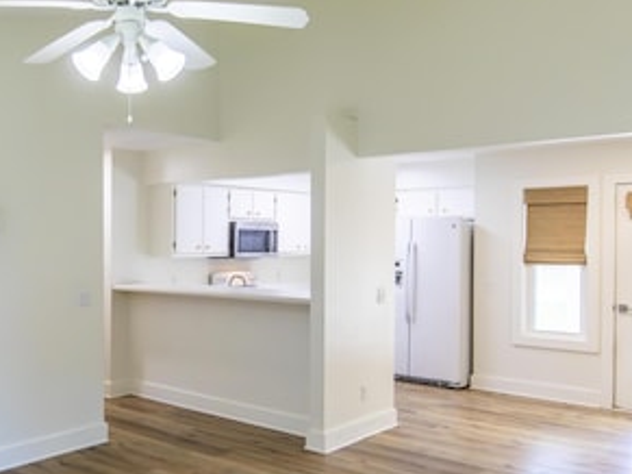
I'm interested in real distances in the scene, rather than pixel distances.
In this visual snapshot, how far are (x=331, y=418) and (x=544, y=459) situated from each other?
1486 millimetres

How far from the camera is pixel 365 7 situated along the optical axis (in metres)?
5.55

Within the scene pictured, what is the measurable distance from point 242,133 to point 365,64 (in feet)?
4.28

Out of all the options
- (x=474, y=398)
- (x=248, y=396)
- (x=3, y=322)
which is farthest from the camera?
(x=474, y=398)

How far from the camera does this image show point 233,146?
6.39 m

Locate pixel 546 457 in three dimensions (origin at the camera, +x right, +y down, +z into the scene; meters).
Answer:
(1.60, 1.58, 5.32)

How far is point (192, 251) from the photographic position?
23.7 ft

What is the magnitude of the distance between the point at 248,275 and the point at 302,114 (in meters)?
2.87

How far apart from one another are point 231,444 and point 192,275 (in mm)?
2905

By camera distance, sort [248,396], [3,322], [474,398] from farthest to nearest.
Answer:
1. [474,398]
2. [248,396]
3. [3,322]

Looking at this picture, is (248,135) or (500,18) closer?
(500,18)

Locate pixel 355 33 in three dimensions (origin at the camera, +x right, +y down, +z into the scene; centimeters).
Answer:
(25, -147, 560)

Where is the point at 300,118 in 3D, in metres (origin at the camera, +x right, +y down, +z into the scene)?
(-0.15, -0.93, 5.95)

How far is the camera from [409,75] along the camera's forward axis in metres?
5.32

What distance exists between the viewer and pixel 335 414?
5333 millimetres

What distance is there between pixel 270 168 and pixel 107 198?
5.93ft

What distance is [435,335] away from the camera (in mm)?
7906

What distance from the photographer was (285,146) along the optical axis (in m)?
6.05

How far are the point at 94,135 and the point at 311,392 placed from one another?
8.05ft

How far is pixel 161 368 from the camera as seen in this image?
6.65 metres

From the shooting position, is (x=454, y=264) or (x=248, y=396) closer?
(x=248, y=396)

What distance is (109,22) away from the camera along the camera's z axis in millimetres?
2698

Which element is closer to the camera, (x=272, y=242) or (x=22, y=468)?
(x=22, y=468)
